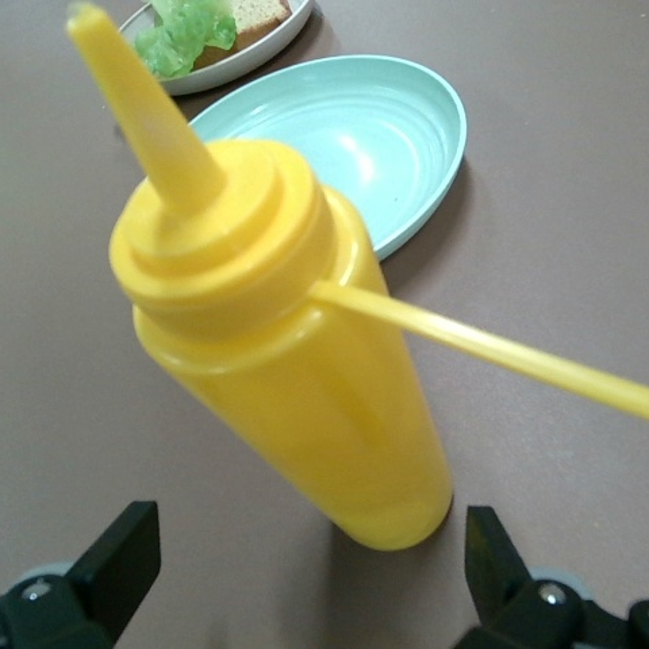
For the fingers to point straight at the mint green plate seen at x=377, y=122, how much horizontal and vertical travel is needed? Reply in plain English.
Needs 1.1in right and 6.6in up to point at the mint green plate seen at x=377, y=122.
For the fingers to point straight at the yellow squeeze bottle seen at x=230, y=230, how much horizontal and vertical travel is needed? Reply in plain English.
Needs 0.3in left and 3.3in up to point at the yellow squeeze bottle seen at x=230, y=230.
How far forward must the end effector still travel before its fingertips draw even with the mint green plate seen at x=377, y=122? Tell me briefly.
Approximately 7.4in.
